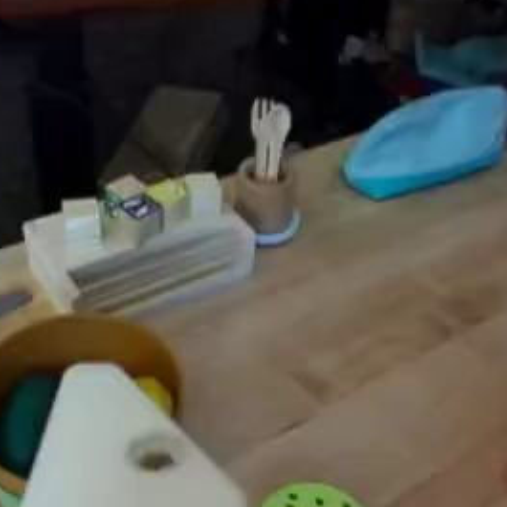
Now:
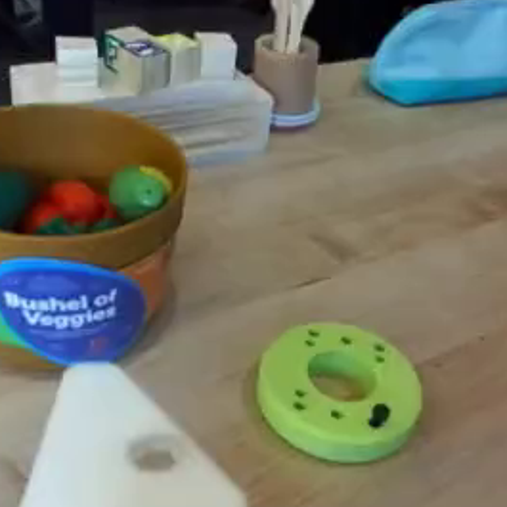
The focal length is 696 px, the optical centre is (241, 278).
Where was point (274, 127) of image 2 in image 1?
[259, 247]
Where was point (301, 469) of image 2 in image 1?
out of view
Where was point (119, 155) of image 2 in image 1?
[125, 353]
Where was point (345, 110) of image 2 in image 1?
[322, 211]
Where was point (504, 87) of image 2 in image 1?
[469, 168]
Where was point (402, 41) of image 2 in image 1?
[374, 144]
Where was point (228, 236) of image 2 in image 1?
[221, 380]
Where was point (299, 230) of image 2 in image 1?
[282, 367]
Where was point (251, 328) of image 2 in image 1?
[243, 483]
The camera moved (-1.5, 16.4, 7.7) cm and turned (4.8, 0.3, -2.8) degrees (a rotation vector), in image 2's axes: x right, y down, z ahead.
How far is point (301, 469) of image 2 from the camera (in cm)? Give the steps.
Match in image 1: out of view, so can't triangulate
Estimated depth ≈ 34.7 cm
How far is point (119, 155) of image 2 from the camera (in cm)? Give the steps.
Match in image 1: (125, 353)
Lens distortion: small
Corrected for the turn = (125, 353) rotated by (-4.8, -0.3, 2.8) degrees = (115, 407)
Disparity in y = 407 − 155 = 252 px
Pixels from centre = 407 − 278 = 129 px
Depth = (focal length × move down − pixels from centre × move ahead) ÷ disparity = (696 × 16.4 − 129 × 7.7) ÷ 252 = (11414.4 − 993.3) ÷ 252 = 10421.1 ÷ 252 = 41.4 cm
